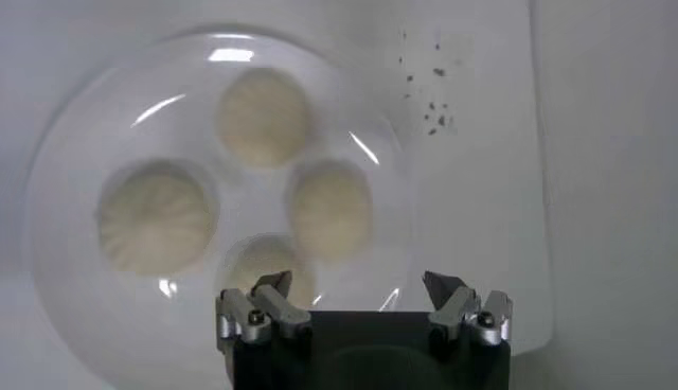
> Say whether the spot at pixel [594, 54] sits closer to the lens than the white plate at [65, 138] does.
No
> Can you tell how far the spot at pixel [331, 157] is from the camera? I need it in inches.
Maybe 13.6 in.
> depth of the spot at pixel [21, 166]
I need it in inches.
It's about 10.3 in away.
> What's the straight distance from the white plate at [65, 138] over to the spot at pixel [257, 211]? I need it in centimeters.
They're about 15.5 cm apart.
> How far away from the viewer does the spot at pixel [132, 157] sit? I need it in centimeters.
28.3 cm or so.
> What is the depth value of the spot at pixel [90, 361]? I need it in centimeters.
Estimated at 26.4 cm.
